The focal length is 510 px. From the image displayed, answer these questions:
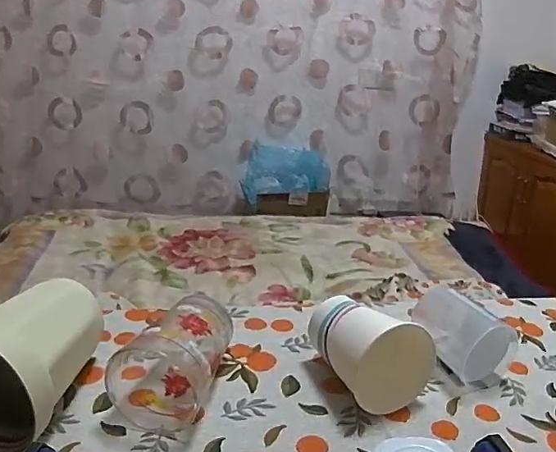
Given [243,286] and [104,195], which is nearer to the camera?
[243,286]

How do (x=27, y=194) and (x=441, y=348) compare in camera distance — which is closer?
(x=441, y=348)

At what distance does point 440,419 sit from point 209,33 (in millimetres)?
2037

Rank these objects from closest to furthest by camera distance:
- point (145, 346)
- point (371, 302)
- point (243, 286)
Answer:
point (145, 346)
point (371, 302)
point (243, 286)

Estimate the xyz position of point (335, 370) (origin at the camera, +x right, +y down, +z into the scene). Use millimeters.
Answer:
(42, 103, 350)

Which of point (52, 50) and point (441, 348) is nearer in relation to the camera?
point (441, 348)

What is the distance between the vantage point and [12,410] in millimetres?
300

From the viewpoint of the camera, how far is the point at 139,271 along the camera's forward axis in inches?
46.82

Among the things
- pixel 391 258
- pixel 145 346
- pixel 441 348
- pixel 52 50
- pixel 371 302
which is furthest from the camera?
pixel 52 50

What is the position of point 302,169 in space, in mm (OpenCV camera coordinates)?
(106, -250, 2212)

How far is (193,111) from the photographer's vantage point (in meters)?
2.165

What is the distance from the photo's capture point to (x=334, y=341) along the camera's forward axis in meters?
0.355

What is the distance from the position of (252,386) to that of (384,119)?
6.719 feet

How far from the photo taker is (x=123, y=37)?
2012 millimetres

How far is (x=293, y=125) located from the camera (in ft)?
7.382

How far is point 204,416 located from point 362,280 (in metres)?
0.907

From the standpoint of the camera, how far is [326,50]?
215.1 cm

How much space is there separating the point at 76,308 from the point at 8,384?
7.7 centimetres

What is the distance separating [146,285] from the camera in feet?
3.647

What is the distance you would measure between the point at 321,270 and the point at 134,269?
0.460 meters

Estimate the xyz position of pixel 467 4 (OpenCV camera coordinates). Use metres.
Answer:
(0.884, -1.073, 2.105)

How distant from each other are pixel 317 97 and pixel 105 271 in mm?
1386

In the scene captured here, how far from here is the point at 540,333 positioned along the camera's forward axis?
45.1cm
